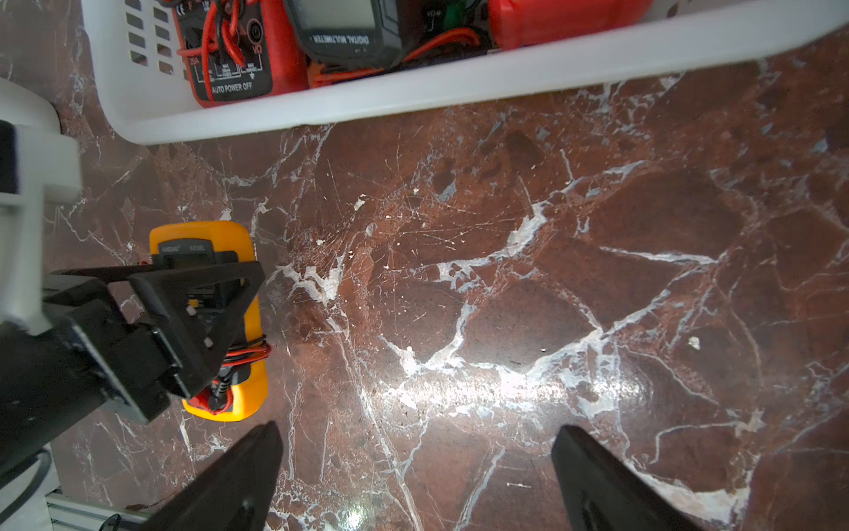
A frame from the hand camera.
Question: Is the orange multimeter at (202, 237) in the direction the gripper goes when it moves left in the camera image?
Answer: yes

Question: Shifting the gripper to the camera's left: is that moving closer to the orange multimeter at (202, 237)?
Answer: yes

